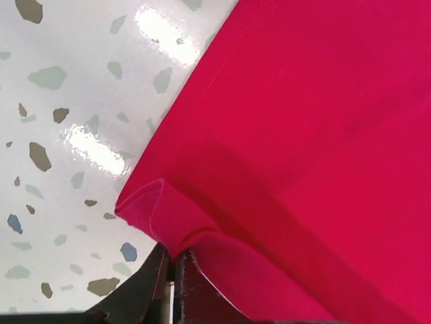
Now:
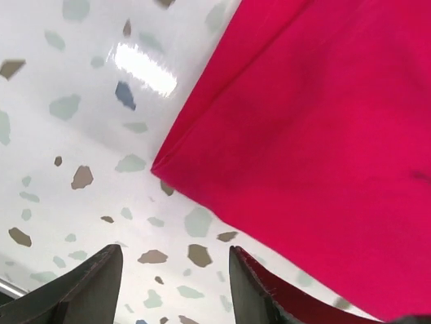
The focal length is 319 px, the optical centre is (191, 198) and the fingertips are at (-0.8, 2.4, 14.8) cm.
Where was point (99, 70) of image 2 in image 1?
out of view
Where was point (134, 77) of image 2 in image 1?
[23, 212]
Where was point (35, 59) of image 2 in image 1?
out of view
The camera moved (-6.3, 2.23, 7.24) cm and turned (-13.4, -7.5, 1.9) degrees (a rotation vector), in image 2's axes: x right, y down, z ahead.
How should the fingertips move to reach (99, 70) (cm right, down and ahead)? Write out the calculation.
Same point in image 1: out of view, so can't triangulate
Depth by eye ≈ 16.8 cm
Right of the camera = (x - centre x) * depth / focal length = (99 - 191) * 16.8 / 319 = -4.8 cm
Down from the camera = (y - centre y) * depth / focal length = (70 - 198) * 16.8 / 319 = -6.7 cm
Offset = (right, down, depth) - fingertips = (-4.8, -6.7, 16.8) - (-0.8, 2.4, 14.8) = (-4.0, -9.1, 2.0) cm
Between the fingers? no
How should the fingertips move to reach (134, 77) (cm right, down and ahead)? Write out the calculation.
Same point in image 1: (23, 212)
Lens distortion: small
With the camera's turn undone = (23, 212) rotated by (13.4, 7.5, -1.9) degrees = (71, 143)
Disparity in y = 143 - 77 = 66 px
Pixels from centre = 143 - 198 = -55 px
Depth = (focal length * move down - pixels from centre * move ahead) / disparity = (319 * 2.23 - (-55) * 7.24) / 66 = (711.37 - (-398.2)) / 66 = 1109.57 / 66 = 16.8 cm
Right of the camera = (x - centre x) * depth / focal length = (134 - 191) * 16.8 / 319 = -3.0 cm
Down from the camera = (y - centre y) * depth / focal length = (77 - 198) * 16.8 / 319 = -6.4 cm
Offset = (right, down, depth) - fingertips = (-3.0, -6.4, 16.8) - (-0.8, 2.4, 14.8) = (-2.2, -8.8, 2.0) cm
Between the fingers? no
